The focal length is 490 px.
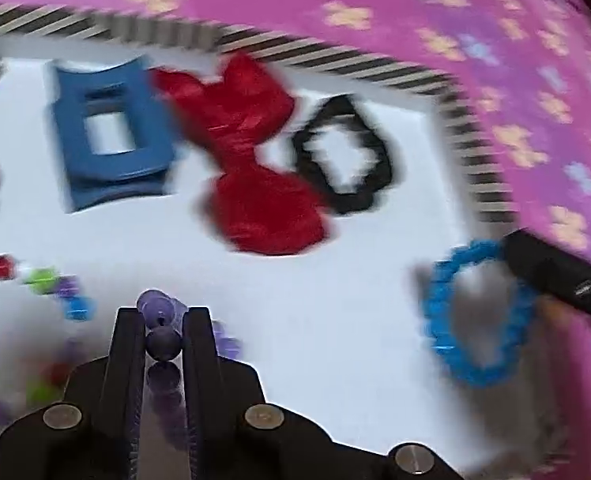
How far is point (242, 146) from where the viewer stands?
0.700ft

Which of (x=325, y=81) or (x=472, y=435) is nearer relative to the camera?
(x=472, y=435)

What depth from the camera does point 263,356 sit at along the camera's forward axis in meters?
0.192

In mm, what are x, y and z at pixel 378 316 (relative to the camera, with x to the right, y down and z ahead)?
(39, 35, 222)

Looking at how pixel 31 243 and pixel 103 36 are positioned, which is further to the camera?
pixel 103 36

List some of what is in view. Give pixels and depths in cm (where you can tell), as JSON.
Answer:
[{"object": "red bow", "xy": [245, 158], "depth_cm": 21.0}, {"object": "striped tray", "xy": [478, 158], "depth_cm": 26.2}, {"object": "multicolour bead bracelet", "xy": [0, 339]}, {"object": "purple bead bracelet", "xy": [163, 339]}, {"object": "blue ring", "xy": [478, 316]}, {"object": "black scrunchie", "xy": [344, 158], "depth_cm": 26.1}]

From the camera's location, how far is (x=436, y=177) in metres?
0.282

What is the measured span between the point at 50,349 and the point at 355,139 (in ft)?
0.633

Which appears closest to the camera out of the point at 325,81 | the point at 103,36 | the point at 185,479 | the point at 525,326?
the point at 185,479

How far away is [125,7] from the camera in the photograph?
0.865ft

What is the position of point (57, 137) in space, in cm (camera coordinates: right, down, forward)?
(-9.4, -4.1, 17.3)

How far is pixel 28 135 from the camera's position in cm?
19.7

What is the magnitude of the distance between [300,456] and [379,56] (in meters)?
0.239

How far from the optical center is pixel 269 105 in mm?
237

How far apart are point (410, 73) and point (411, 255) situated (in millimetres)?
110

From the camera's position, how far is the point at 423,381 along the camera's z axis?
214 mm

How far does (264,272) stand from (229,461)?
13.7 cm

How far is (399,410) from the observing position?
20.3 cm
